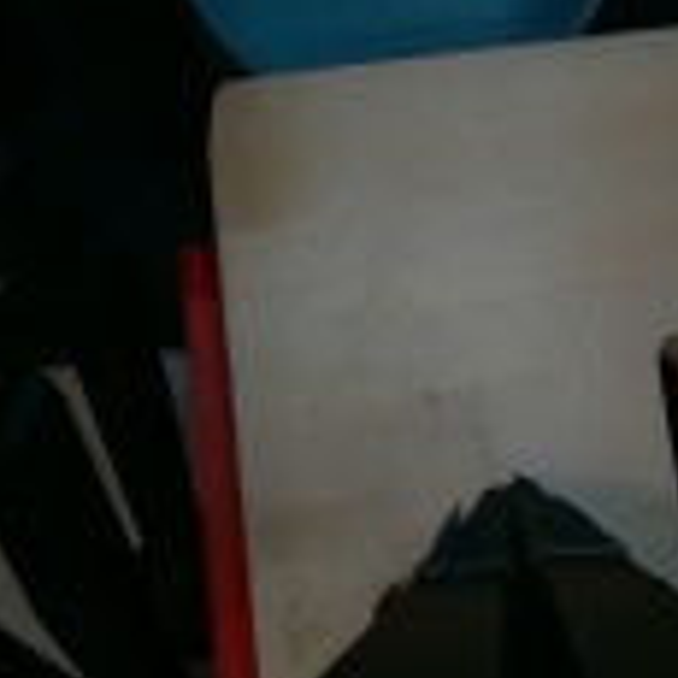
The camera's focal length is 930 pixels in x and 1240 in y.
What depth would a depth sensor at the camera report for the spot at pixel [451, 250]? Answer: ~15.0 cm.
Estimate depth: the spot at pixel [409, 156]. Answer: ~15.4 cm.
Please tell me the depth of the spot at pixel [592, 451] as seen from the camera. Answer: ~14.4 cm.
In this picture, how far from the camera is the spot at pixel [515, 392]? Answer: ~14.5 cm.
